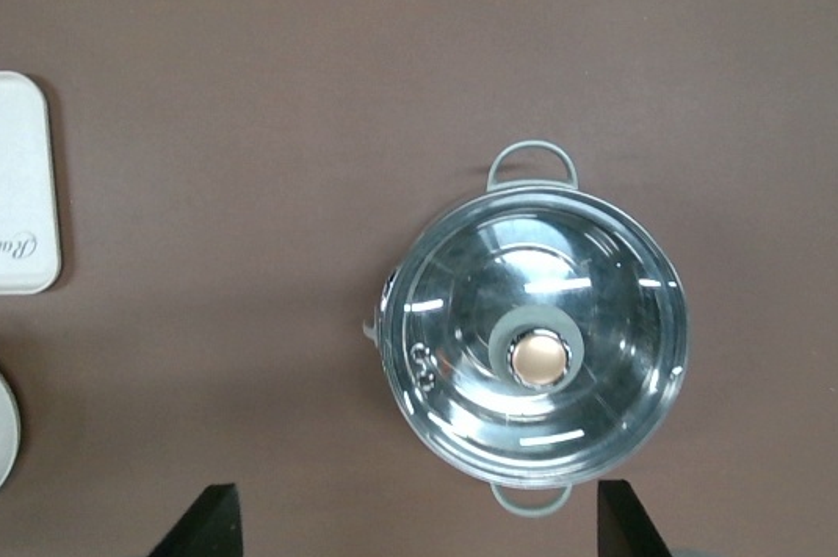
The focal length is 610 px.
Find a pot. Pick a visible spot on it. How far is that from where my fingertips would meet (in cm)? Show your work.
Where the fingertips would meet: at (419, 492), depth ≈ 16.4 cm
Pot: at (534, 355), depth ≈ 42.3 cm
Ahead = object depth − fingertip depth = 42.3 − 16.4 = 25.9 cm
Right of the fingertips ≈ 6.3 cm
Down from the fingertips ≈ -0.1 cm
Distance = √(ahead² + right² + down²) = √(25.9² + 6.3² + (-0.1)²) = 26.7 cm
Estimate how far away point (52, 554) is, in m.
0.649
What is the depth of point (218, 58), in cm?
58.4
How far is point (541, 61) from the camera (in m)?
0.573
